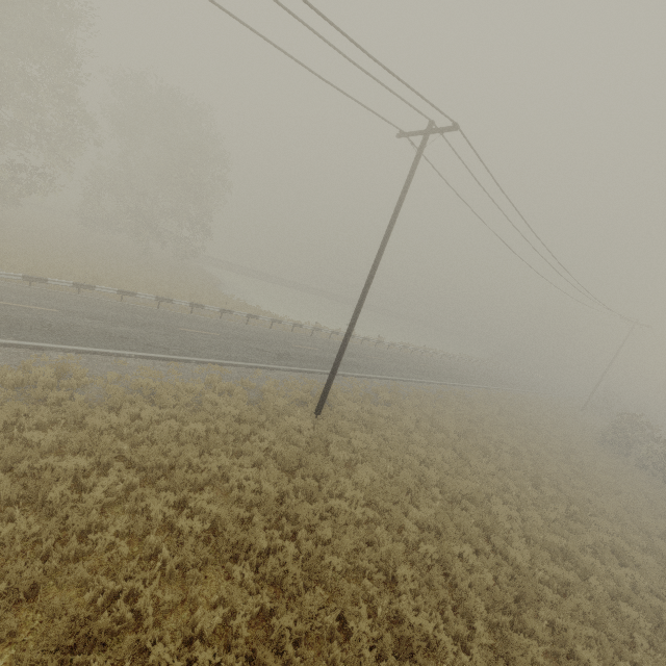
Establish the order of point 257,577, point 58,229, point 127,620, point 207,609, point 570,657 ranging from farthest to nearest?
1. point 58,229
2. point 570,657
3. point 257,577
4. point 207,609
5. point 127,620

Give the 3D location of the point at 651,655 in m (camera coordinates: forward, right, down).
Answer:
(8.47, 8.11, 8.19)

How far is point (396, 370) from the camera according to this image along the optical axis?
87.8 feet

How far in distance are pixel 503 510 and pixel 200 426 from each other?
11.2 m

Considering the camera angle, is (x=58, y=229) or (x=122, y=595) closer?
(x=122, y=595)

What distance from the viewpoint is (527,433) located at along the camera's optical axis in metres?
23.8

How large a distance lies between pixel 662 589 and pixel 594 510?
3.96 meters

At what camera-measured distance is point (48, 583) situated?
5.47m

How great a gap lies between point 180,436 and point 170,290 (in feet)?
63.4

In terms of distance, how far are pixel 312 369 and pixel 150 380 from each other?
390 inches

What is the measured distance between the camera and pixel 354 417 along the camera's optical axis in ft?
50.8

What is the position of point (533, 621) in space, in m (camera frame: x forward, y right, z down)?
(7.62, 4.59, 6.61)

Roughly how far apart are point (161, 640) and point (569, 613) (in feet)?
31.6

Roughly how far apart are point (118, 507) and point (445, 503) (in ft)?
32.9

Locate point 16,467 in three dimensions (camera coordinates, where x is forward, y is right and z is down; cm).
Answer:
(716, -681, 290)

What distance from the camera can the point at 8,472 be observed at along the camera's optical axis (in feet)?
22.5

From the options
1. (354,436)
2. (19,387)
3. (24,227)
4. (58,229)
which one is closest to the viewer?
(19,387)

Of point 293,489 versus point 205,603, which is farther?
point 293,489

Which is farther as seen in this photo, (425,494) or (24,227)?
(24,227)

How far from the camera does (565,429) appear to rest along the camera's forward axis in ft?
90.6

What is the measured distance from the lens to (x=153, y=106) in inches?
1206
